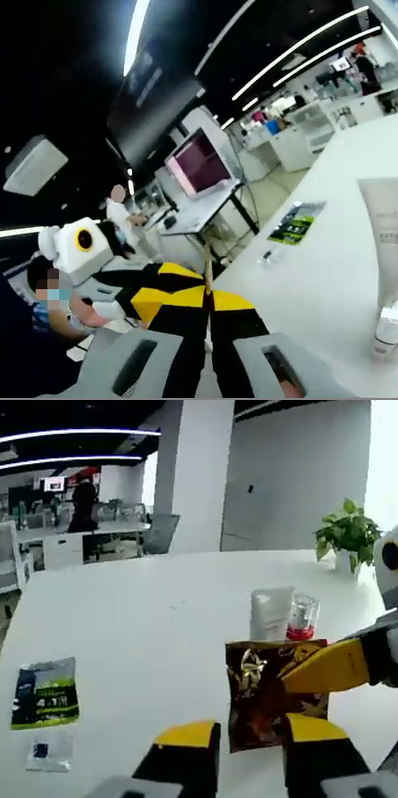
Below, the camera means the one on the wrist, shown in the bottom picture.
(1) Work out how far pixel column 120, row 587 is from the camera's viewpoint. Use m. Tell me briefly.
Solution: The range from the camera to pixel column 120, row 587 is 0.811 meters.
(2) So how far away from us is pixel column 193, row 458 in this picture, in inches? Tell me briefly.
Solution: Along the camera's viewing axis, pixel column 193, row 458 is 110.4 inches out.
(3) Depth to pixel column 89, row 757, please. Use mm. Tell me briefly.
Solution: Measured from the camera, pixel column 89, row 757 is 247 millimeters away.
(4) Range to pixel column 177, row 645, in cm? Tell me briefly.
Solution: In this image, the depth of pixel column 177, row 645 is roughly 50.3 centimeters.
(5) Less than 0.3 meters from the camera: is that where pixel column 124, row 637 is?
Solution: no
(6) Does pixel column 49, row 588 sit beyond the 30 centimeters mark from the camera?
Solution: yes
